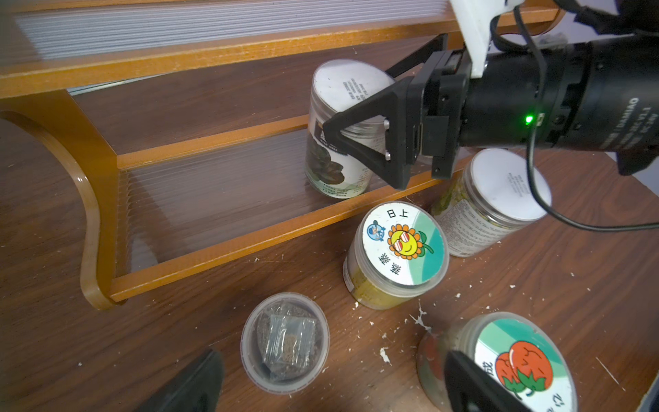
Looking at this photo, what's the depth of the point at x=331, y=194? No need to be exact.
28 cm
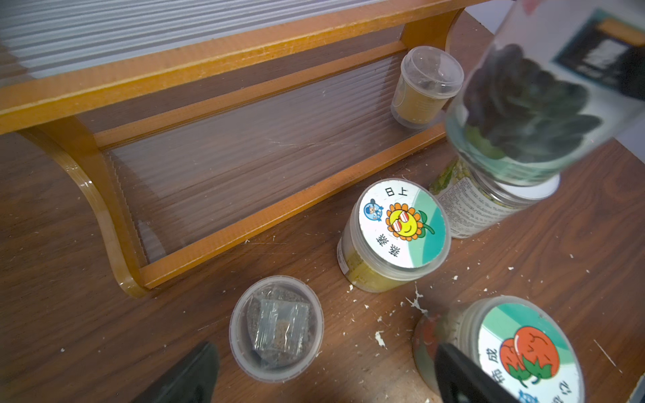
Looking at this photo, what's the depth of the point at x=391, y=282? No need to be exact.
20 cm
